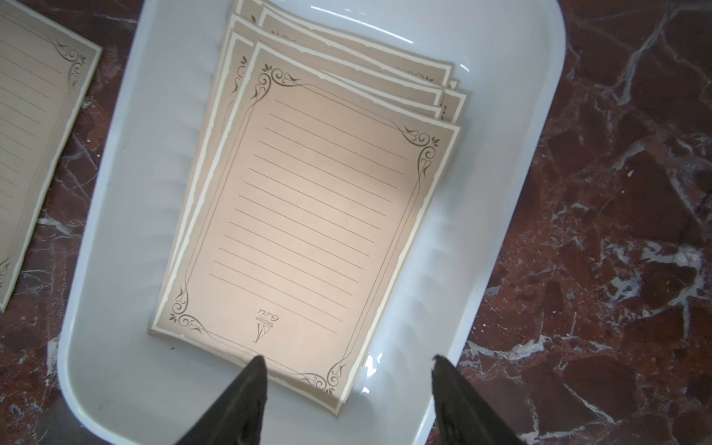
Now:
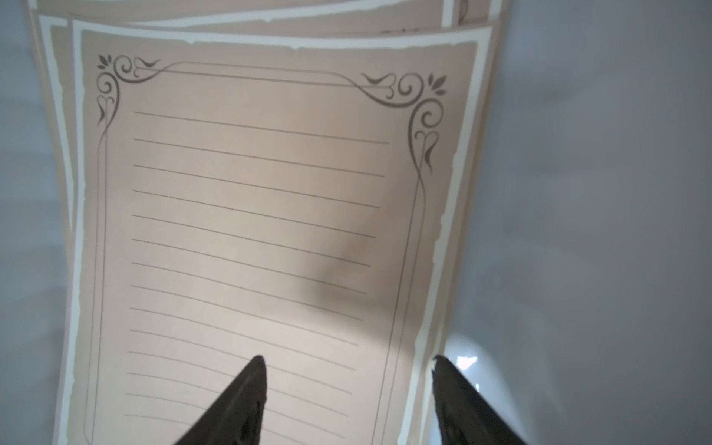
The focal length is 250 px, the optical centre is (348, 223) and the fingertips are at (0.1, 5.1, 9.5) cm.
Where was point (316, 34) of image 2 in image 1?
[386, 100]
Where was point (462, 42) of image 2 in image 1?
[448, 128]
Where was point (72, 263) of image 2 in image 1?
[207, 171]
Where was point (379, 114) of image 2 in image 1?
[407, 146]
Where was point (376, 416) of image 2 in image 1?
[362, 312]
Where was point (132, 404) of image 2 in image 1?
[215, 268]
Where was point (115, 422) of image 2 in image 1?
[202, 276]
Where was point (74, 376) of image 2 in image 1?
[189, 239]
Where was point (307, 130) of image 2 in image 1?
[370, 142]
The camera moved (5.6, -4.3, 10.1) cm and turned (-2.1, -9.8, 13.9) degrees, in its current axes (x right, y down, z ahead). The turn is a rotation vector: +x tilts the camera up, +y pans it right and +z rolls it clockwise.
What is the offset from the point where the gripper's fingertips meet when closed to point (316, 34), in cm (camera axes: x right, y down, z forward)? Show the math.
Match in image 1: (386, 100)
Lens distortion: small
Corrected for the turn = (386, 100) rotated by (2.1, 9.8, -13.9) degrees = (398, 73)
Shift in x = 398 - 316 = 82 px
Pixels from centre = 398 - 348 = 50 px
Depth = (focal length * move right - pixels from centre * move ahead) / shift = (250 * 5.6 - 50 * 10.1) / 82 = (1400 - 505) / 82 = 895 / 82 = 10.9 cm
Right of the camera ~ -1.4 cm
Down from the camera ~ -7.7 cm
Offset = (right, down, depth) - fingertips = (-1.4, -7.7, 10.9) - (0.1, 5.1, 9.5) = (-1.5, -12.8, 1.4) cm
Between the fingers? no
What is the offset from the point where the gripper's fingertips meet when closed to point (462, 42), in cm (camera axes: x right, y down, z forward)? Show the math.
Match in image 1: (448, 128)
Lens distortion: small
Corrected for the turn = (448, 128) rotated by (2.1, 9.8, -13.9) degrees = (473, 80)
Shift in y = 80 - 42 = 38 px
Pixels from centre = 80 - 223 = -143 px
Depth = (focal length * move down - pixels from centre * move ahead) / shift = (250 * (-4.3) - (-143) * 10.1) / 38 = (-1075 - (-1444.3)) / 38 = 369.3 / 38 = 9.7 cm
Right of the camera ~ 4.5 cm
Down from the camera ~ -6.6 cm
Offset = (right, down, depth) - fingertips = (4.5, -6.6, 9.7) - (0.1, 5.1, 9.5) = (4.4, -11.7, 0.2) cm
Between the fingers? no
